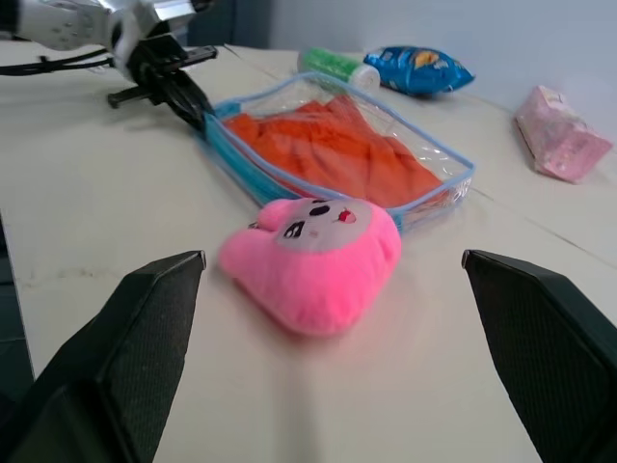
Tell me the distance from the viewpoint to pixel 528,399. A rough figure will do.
I'd say 7 centimeters.

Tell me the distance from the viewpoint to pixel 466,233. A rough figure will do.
I'd say 33 centimeters.

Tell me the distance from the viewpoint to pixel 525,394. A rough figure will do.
I'd say 7 centimeters.

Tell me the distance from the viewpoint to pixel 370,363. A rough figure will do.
I'd say 20 centimeters.

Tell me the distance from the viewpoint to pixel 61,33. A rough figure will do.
I'd say 35 centimeters.

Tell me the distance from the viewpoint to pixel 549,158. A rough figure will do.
I'd say 47 centimeters.

